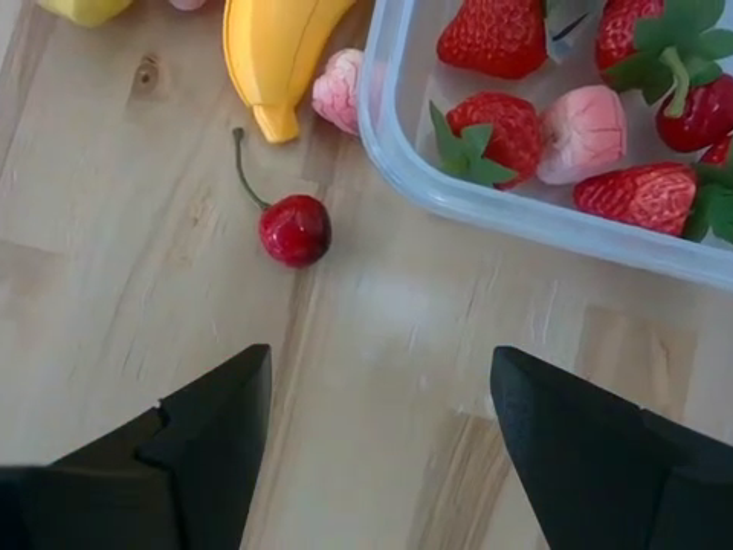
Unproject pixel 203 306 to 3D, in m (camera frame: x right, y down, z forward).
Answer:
(-0.055, 0.011, 0.165)

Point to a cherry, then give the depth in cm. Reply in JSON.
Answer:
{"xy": [293, 229], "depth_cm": 15.5}

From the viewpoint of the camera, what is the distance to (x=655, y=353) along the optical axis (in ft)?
0.60

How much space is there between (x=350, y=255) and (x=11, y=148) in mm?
122

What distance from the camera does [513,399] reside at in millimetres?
96

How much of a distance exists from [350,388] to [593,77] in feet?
0.47

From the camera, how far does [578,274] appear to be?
182 millimetres

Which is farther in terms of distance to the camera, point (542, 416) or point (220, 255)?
point (220, 255)

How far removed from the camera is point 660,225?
0.15 meters

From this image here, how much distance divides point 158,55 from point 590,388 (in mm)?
170

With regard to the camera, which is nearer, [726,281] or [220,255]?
[726,281]

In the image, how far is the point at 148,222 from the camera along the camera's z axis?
0.17 m

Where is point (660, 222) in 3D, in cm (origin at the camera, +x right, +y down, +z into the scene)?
(8.9, -1.6, 15.4)

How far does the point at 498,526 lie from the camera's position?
6.74 inches

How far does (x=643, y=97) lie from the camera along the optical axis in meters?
0.18

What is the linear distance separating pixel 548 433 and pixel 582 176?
10.6cm

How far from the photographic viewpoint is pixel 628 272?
184 mm

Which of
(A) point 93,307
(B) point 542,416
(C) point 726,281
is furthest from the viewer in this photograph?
(A) point 93,307
